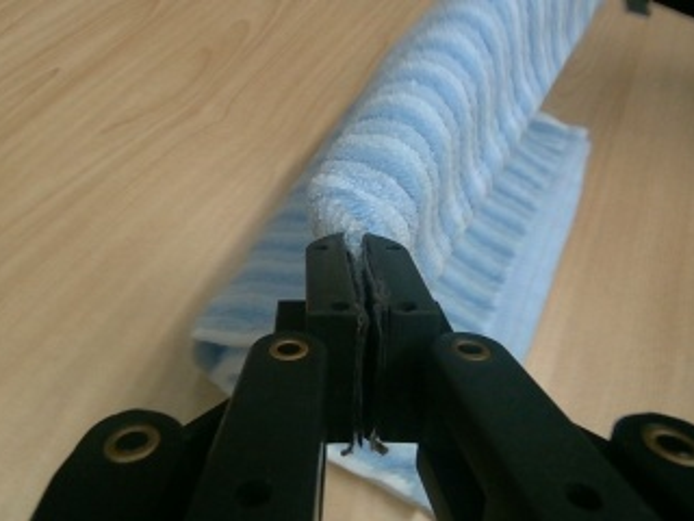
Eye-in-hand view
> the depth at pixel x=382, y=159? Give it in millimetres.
167 millimetres.
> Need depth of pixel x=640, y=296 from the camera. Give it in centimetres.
27.4 centimetres.
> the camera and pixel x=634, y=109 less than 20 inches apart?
Yep.
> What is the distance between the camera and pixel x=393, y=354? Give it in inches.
3.2 inches.
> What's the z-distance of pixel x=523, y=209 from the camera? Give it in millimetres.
291 millimetres.
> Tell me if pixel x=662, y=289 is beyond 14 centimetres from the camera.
Yep.
